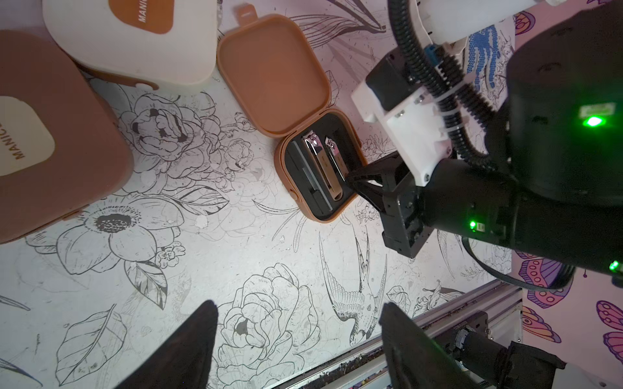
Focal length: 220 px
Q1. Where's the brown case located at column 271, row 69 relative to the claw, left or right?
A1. left

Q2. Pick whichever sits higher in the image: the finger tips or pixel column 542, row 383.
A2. the finger tips

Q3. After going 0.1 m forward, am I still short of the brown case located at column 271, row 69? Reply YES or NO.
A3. YES

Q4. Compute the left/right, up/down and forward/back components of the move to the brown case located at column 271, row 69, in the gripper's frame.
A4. 0.032 m left, 0.092 m up, 0.209 m forward

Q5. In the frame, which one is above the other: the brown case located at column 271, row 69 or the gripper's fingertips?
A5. the brown case located at column 271, row 69

